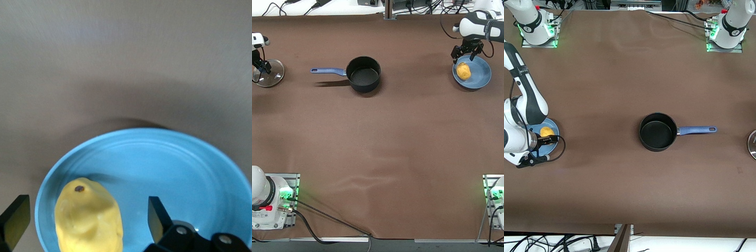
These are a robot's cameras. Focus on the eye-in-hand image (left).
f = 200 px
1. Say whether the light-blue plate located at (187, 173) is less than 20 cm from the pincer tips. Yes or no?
Yes.
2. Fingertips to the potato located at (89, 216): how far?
Roughly 0.017 m.
